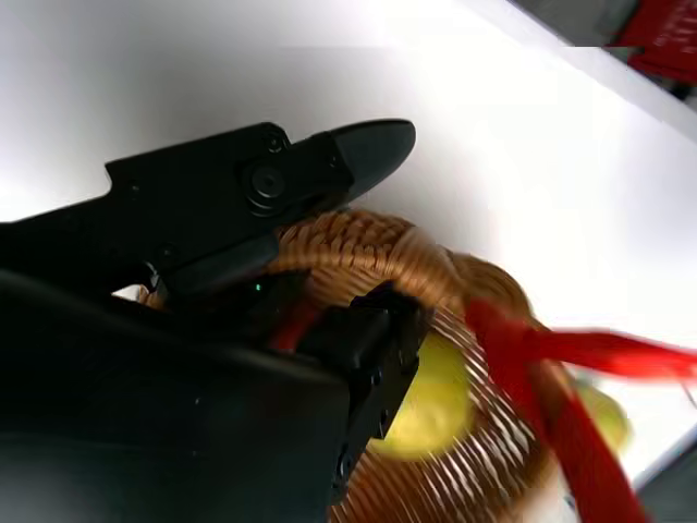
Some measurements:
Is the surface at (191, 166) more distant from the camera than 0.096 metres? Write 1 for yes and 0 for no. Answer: 0
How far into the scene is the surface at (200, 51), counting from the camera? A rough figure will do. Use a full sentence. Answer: From the viewpoint of this photo, the surface at (200, 51) is 0.18 metres away.
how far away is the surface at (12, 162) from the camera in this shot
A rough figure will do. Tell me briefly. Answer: The depth of the surface at (12, 162) is 0.18 metres.
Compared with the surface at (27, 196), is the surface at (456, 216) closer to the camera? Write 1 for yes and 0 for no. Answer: 0
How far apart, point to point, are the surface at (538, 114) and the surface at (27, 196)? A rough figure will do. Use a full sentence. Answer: Measured in 3D, the distance from the surface at (538, 114) to the surface at (27, 196) is 0.27 metres.
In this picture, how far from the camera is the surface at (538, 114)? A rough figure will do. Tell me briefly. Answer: The depth of the surface at (538, 114) is 0.25 metres.
